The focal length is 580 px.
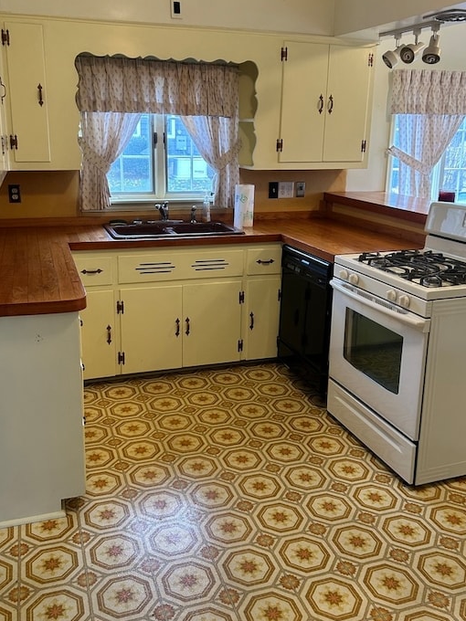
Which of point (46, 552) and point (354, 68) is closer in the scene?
point (46, 552)

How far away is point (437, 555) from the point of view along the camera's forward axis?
2195 mm

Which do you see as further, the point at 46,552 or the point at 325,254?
the point at 325,254

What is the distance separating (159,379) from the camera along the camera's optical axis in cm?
364

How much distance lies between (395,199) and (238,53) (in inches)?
57.1

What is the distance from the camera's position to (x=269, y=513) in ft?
7.93

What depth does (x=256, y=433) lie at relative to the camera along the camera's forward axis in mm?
3032

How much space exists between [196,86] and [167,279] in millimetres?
1312

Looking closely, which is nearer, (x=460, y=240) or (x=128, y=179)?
(x=460, y=240)

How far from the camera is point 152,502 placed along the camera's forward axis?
97.5 inches

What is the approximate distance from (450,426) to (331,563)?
2.68 ft

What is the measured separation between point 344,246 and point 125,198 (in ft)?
5.05

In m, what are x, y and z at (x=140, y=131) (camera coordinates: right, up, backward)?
(-0.62, 1.19, -3.80)

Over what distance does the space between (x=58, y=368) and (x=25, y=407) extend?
20cm

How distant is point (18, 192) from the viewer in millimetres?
3569

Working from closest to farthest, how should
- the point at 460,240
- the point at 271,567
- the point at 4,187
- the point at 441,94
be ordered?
the point at 271,567
the point at 460,240
the point at 4,187
the point at 441,94

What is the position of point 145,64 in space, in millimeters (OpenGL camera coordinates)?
(-547, 1544, -3567)

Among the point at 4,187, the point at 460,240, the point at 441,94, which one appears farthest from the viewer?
the point at 441,94

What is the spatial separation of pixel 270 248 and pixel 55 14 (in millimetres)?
1796

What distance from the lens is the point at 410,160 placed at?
192 inches

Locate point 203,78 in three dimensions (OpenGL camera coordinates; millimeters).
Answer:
(-194, 1517, -3715)

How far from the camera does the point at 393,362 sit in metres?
2.59

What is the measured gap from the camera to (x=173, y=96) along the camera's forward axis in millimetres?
3673
